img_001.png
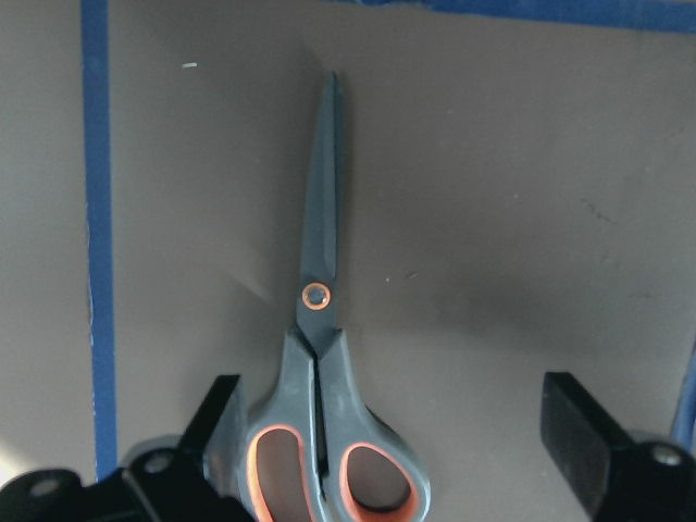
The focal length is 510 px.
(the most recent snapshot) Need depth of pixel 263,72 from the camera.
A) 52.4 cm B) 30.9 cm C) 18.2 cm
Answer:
C)
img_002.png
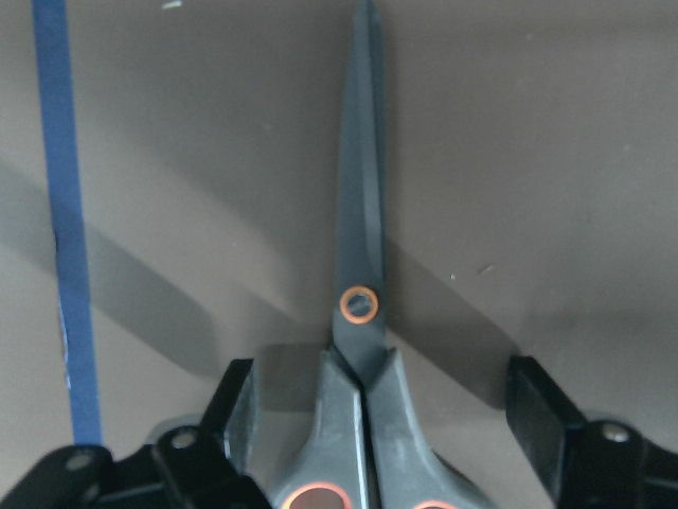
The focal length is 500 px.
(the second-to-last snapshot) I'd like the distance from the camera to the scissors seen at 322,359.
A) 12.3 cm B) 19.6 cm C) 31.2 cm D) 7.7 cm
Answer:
B)
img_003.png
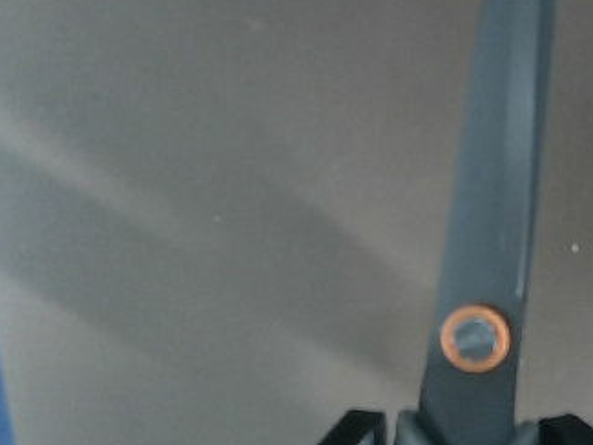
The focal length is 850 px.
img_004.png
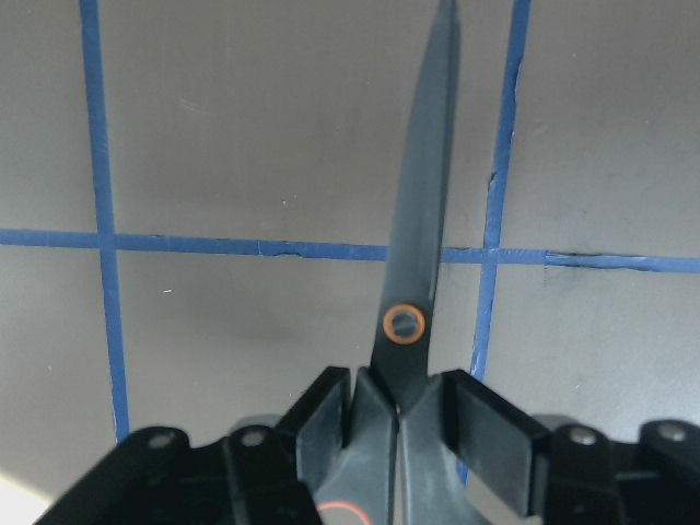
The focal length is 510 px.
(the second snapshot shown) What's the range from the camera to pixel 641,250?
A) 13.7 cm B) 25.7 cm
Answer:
A)
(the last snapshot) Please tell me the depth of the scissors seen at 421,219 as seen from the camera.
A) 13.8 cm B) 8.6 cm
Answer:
A)
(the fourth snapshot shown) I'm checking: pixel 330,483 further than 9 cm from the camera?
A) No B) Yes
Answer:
B)
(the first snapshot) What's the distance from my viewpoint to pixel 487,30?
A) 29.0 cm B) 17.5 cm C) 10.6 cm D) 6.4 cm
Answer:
B)
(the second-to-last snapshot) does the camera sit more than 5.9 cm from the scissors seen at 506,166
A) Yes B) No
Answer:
A)
